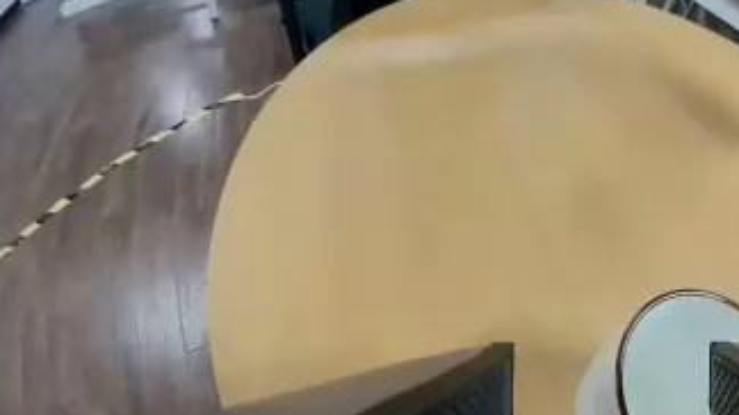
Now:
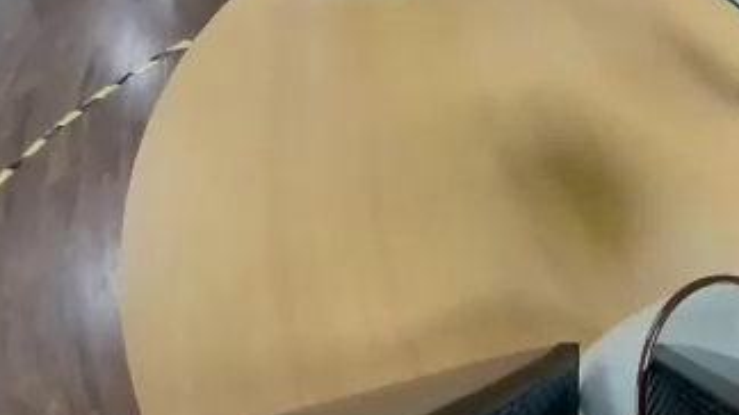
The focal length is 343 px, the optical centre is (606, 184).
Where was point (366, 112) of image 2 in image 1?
[415, 165]
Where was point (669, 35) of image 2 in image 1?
[676, 85]
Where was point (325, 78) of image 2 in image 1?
[381, 138]
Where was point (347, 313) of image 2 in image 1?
[399, 318]
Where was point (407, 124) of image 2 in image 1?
[448, 174]
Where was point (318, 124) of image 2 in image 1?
[377, 174]
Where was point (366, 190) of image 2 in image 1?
[416, 225]
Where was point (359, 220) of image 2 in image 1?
[410, 248]
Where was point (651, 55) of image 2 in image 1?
[658, 106]
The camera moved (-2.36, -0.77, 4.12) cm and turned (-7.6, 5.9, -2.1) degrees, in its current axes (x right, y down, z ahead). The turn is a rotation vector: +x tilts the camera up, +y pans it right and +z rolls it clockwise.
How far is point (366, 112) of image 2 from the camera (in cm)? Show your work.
Same point in image 1: (415, 165)
Lens distortion: too large to triangulate
Depth ≈ 18.2 cm
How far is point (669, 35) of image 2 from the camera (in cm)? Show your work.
Same point in image 1: (676, 85)
Lens distortion: too large to triangulate
Depth ≈ 42.5 cm
